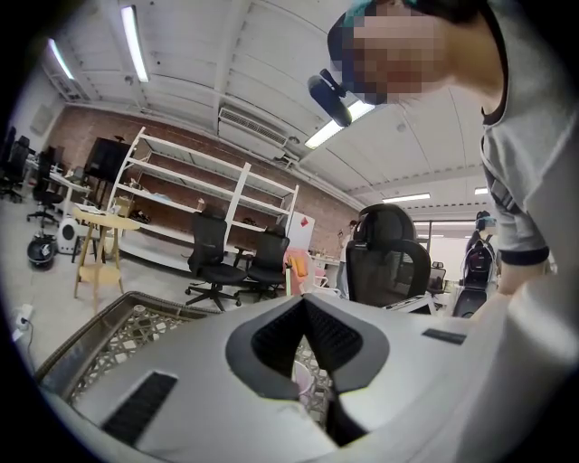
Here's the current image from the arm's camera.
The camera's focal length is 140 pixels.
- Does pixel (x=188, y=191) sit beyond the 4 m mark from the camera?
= nope
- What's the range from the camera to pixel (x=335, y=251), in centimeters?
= 345.2
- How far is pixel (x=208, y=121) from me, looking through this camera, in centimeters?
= 187.0
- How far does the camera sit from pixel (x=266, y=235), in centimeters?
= 193.9
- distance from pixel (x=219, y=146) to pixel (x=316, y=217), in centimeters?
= 250.7
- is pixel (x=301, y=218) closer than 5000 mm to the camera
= yep
